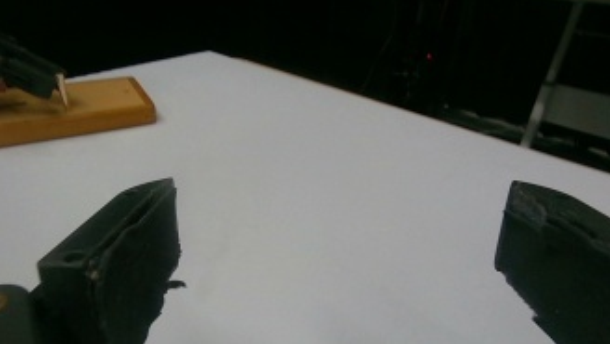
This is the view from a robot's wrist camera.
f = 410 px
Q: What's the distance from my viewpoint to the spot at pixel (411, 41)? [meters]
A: Roughly 2.134 m
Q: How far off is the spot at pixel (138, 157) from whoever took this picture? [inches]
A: Roughly 15.2 in
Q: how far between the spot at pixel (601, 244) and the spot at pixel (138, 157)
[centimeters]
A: Roughly 38.1 cm
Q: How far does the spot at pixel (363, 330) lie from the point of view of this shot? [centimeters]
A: Roughly 22.9 cm
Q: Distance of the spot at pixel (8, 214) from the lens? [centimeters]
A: Roughly 29.6 cm
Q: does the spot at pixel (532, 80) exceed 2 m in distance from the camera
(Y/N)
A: N
